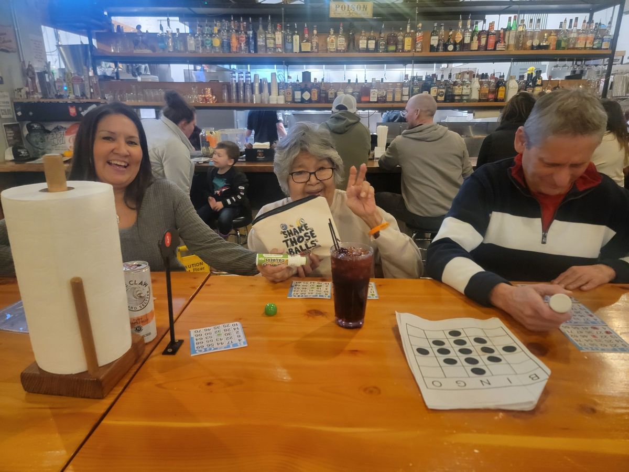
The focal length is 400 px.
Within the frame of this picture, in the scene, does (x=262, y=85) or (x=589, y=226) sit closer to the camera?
(x=589, y=226)

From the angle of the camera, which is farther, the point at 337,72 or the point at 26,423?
the point at 337,72

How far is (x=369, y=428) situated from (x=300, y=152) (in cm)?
117

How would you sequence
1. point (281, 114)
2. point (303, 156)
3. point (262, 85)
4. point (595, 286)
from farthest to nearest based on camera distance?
point (281, 114) → point (262, 85) → point (303, 156) → point (595, 286)

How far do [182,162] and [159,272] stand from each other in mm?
2173

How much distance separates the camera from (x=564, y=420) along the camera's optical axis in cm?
71

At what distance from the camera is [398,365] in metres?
0.87

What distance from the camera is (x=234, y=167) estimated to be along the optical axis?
3.90m

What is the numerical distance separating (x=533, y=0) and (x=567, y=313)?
4.98 metres

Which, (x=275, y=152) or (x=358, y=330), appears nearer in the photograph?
(x=358, y=330)

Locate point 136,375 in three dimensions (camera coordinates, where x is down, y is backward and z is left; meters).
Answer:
(0.29, -0.85, 0.38)

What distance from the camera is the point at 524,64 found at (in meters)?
5.34

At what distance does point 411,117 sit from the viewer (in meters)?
3.70

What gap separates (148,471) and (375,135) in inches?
168

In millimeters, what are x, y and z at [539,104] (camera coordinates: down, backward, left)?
(-429, -1305, -732)

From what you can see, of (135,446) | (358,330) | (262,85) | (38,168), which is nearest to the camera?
(135,446)

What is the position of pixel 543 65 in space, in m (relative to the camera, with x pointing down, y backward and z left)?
(-2.32, -5.46, -3.12)

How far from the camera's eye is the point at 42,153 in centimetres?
450

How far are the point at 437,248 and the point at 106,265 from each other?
1.03 meters

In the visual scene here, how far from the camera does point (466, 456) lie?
2.09ft

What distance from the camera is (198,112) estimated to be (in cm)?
596

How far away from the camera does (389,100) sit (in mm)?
4785

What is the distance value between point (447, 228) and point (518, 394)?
773 millimetres
